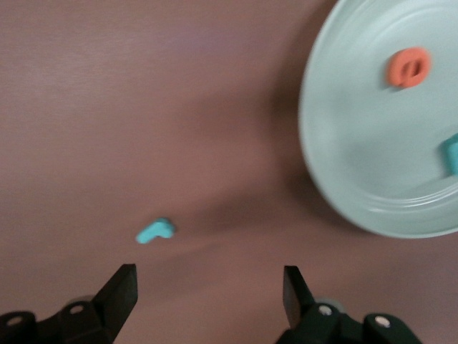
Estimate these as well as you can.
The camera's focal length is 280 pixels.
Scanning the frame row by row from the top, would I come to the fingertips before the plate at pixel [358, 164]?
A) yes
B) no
B

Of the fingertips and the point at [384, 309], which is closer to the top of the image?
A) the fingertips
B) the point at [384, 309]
A

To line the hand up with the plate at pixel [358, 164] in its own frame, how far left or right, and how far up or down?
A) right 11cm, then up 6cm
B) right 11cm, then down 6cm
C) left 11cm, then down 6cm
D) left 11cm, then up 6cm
A

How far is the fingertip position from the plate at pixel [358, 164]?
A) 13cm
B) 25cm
A

